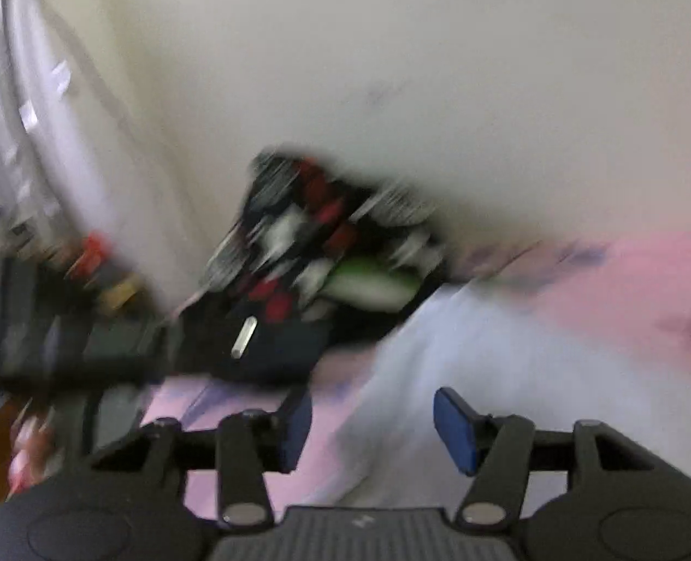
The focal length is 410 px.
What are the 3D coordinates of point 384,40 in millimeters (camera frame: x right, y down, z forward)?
(40, -269, 398)

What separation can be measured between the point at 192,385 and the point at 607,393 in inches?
16.87

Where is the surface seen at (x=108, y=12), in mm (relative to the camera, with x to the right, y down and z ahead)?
(-527, -591, 634)

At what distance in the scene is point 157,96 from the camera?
0.699m

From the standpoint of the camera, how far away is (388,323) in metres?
0.397

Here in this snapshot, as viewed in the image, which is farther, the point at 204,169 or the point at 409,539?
the point at 204,169

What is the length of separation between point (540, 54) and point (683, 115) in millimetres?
149

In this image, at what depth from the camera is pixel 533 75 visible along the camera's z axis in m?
0.328

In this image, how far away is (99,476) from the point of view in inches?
2.27

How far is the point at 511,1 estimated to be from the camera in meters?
0.295

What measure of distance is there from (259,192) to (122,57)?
594 millimetres

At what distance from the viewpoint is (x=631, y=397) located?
0.222m

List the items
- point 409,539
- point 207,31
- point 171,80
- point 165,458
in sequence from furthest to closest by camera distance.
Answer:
1. point 171,80
2. point 207,31
3. point 165,458
4. point 409,539

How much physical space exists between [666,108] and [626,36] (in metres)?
0.075

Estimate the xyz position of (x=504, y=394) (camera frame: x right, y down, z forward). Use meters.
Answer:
(0.118, 0.084, 0.278)

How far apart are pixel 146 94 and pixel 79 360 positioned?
2.521ft

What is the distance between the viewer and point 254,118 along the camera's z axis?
1.920 feet

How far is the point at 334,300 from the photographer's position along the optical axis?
394 mm

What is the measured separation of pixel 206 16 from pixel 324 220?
0.420 meters

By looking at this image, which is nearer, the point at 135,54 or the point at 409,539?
the point at 409,539

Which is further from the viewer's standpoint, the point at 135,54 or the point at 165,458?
the point at 135,54

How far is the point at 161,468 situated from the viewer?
68 mm

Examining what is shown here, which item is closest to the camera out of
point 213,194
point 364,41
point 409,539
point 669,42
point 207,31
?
point 409,539
